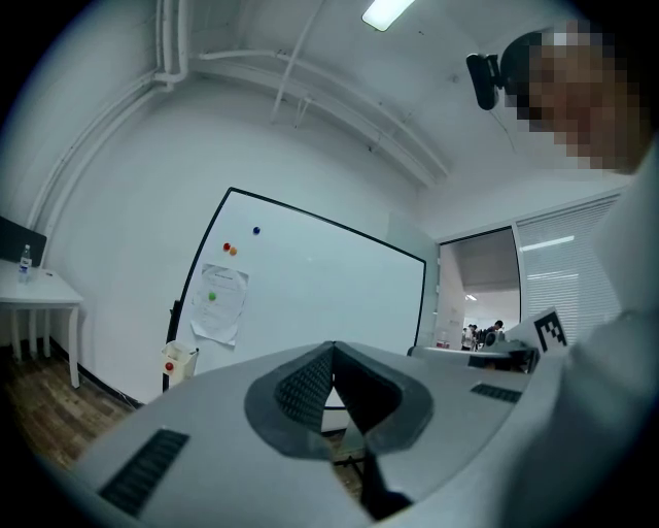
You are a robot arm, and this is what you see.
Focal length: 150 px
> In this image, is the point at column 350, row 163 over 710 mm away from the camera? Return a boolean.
true
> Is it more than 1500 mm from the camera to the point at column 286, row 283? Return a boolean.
false
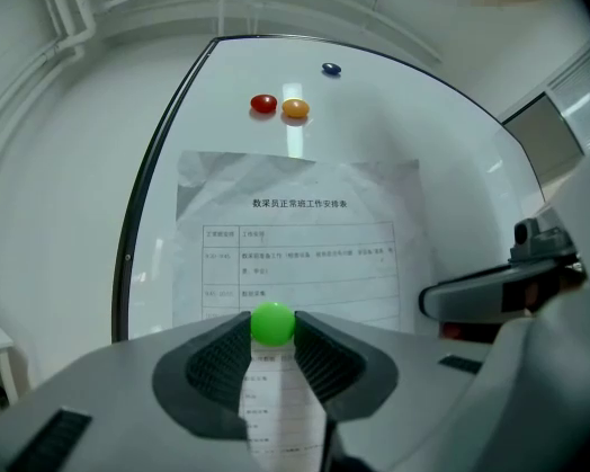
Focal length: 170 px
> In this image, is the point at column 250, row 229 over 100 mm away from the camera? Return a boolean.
true
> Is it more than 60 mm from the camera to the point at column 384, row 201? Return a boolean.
true
